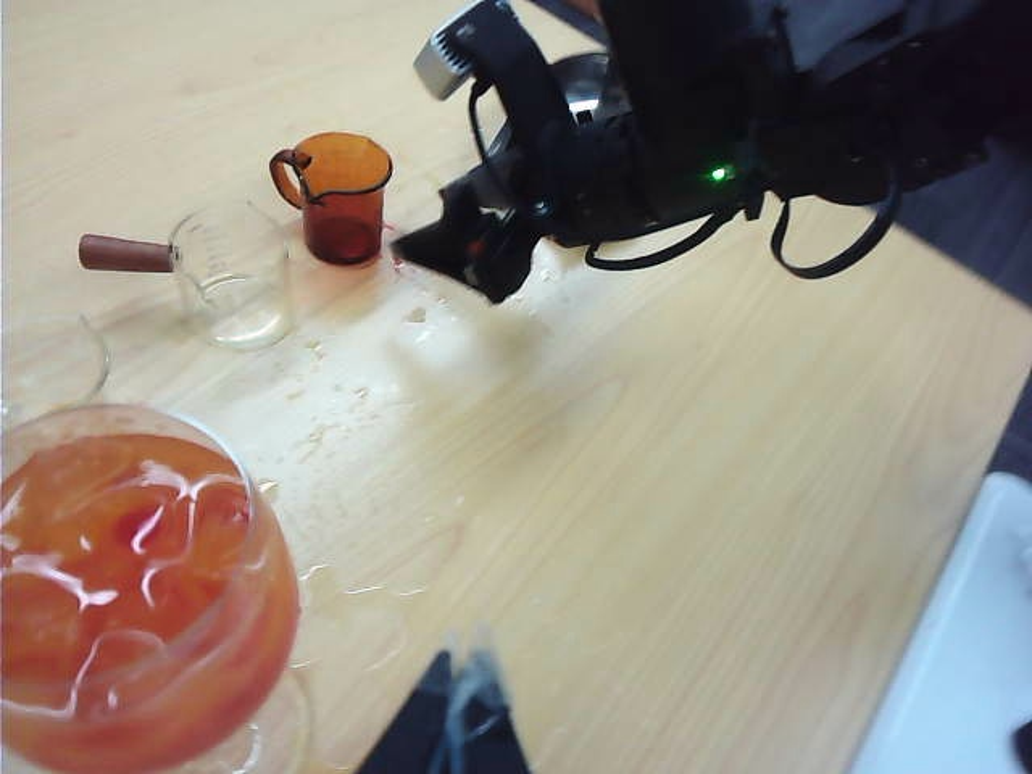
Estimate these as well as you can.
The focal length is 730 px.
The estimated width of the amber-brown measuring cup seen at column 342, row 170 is 6 cm.
